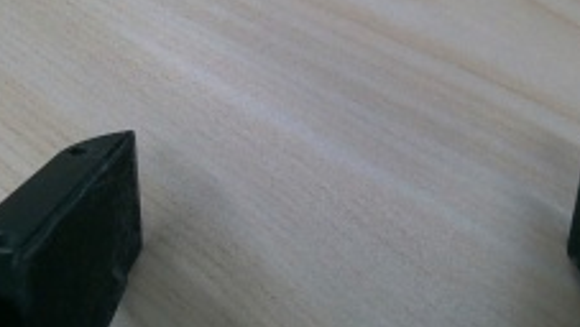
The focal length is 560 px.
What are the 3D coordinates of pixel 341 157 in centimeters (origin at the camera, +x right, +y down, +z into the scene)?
(1.0, -0.1, 11.2)

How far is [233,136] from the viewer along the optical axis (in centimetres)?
11.4

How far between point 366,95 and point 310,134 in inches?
0.60

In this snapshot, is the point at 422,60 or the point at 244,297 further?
the point at 422,60

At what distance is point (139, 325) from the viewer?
0.325 ft

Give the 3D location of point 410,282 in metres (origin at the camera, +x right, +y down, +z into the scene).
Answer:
(0.022, 0.021, 0.101)

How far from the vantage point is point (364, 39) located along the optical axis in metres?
0.124

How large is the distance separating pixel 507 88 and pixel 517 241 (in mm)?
34

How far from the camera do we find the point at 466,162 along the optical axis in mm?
111

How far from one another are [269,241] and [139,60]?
1.99 inches

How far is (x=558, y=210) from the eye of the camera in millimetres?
106

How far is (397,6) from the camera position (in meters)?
0.128

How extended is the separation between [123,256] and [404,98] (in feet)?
0.211

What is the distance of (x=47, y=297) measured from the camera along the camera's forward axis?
0.204ft

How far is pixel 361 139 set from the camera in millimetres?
114

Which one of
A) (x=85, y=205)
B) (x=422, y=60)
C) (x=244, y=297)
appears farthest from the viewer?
(x=422, y=60)

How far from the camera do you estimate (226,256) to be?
104mm

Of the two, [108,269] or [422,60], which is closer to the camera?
[108,269]

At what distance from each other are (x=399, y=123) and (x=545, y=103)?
0.032 m

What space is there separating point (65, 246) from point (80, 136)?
0.178ft

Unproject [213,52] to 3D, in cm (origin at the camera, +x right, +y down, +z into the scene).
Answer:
(-1.7, -2.5, 12.3)

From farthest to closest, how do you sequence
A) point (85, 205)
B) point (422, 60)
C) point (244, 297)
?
point (422, 60)
point (244, 297)
point (85, 205)

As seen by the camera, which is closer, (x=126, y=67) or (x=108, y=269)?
(x=108, y=269)
